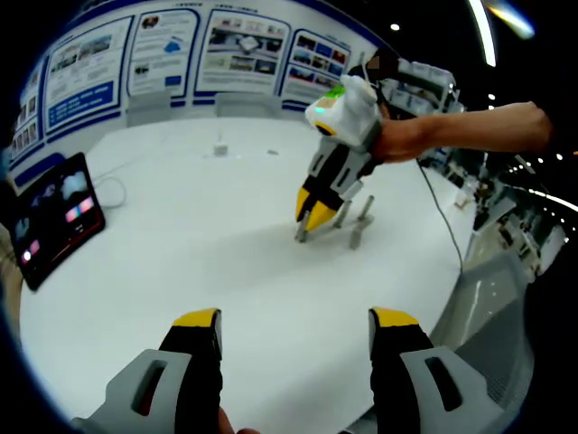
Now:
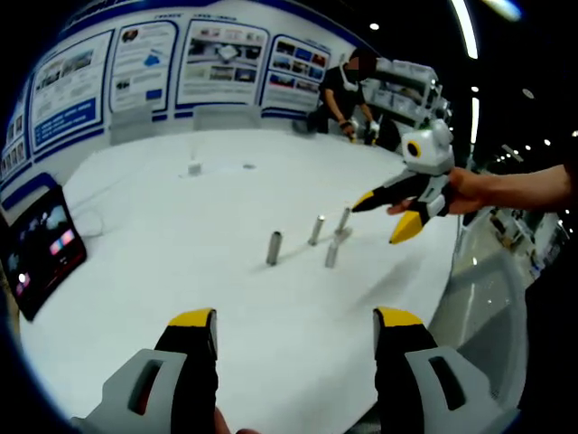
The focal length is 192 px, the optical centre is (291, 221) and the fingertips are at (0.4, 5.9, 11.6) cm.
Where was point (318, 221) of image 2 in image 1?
[346, 203]
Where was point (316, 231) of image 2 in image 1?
[342, 214]
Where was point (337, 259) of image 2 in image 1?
[360, 243]
